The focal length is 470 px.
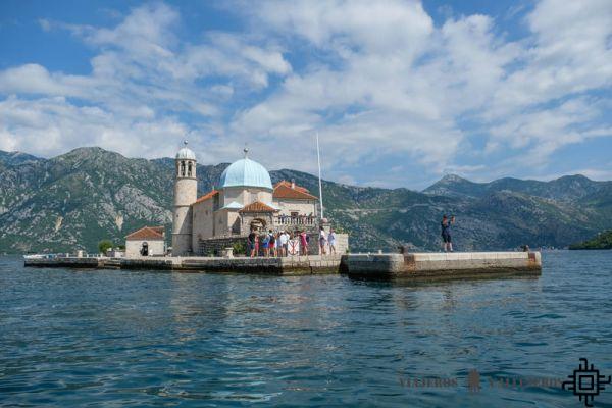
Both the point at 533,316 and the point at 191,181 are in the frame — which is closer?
the point at 533,316

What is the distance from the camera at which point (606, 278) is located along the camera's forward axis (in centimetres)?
2706

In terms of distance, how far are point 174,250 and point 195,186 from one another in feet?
28.6

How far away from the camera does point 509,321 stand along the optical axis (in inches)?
456

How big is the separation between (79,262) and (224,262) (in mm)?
26143

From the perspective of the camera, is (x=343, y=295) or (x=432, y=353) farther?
(x=343, y=295)

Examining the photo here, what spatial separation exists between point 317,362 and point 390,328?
3.35 meters

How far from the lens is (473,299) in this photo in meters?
16.0

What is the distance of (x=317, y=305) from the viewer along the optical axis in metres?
15.0

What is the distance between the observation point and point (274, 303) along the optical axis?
15.8 meters

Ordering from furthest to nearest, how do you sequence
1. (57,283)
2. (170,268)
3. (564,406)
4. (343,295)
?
1. (170,268)
2. (57,283)
3. (343,295)
4. (564,406)

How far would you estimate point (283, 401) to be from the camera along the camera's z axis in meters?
6.09

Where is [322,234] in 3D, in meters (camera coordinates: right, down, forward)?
(1.18, 2.10, 32.66)

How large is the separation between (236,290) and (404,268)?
805 centimetres

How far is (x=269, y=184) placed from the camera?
5481cm

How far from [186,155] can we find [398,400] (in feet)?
188

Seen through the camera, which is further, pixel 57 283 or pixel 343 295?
pixel 57 283

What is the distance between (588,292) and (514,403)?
52.0 ft

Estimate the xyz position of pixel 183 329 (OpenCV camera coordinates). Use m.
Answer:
(-2.90, 2.97, 11.04)

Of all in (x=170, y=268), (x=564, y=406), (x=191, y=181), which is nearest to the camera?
(x=564, y=406)

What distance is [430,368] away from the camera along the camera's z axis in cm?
743

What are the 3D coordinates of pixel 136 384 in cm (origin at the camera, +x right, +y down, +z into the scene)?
(-252, 267, 693)

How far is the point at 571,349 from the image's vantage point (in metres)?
8.72
